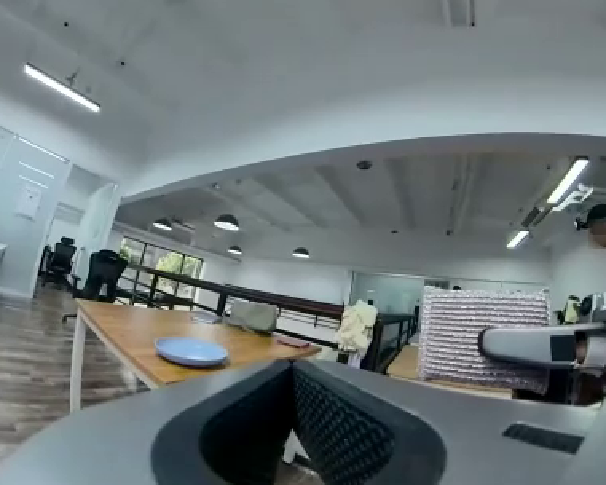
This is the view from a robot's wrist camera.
distance camera the plate at <193, 351>
Report lengths in centimetres. Just the number.
Answer: 77
distance camera pixel <310, 138>
Report lengths in centimetres. Just the number.
Answer: 190
distance camera pixel <236, 157>
Report lengths in centimetres. Just the number.
Answer: 233
distance camera pixel <142, 69>
Report lengths in centimetres. Just the number.
Answer: 266
